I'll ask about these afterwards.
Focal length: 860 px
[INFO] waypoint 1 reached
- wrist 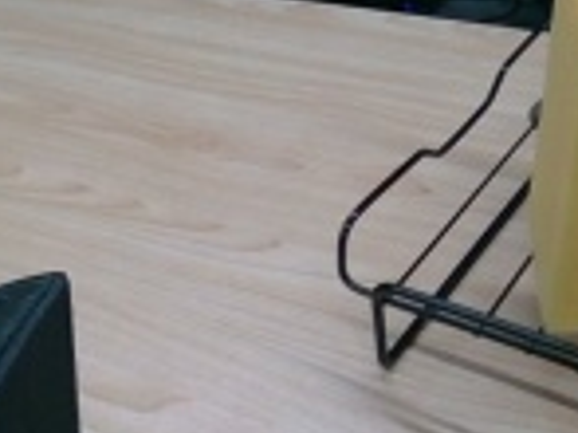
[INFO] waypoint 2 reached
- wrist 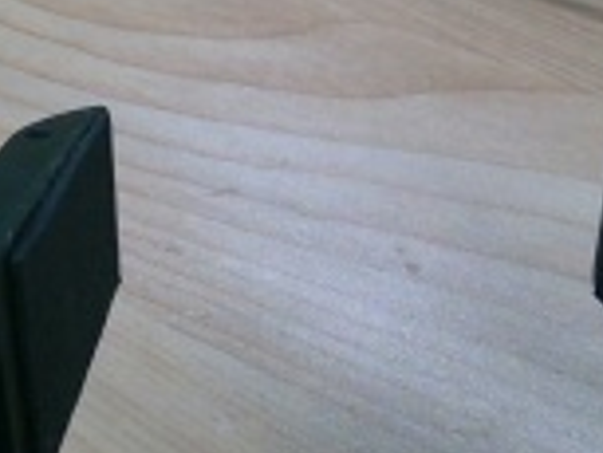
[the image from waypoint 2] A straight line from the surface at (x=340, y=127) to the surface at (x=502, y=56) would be 0.040 metres long.
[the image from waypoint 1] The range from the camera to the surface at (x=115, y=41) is 0.591 metres.
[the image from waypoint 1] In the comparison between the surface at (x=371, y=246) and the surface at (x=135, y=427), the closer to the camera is the surface at (x=135, y=427).
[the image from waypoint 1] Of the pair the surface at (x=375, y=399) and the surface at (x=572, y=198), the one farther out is the surface at (x=375, y=399).
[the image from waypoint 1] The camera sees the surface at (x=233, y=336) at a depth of 0.346 metres.
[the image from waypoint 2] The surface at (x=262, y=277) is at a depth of 0.167 metres.
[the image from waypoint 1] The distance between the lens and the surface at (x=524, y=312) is 0.337 metres.
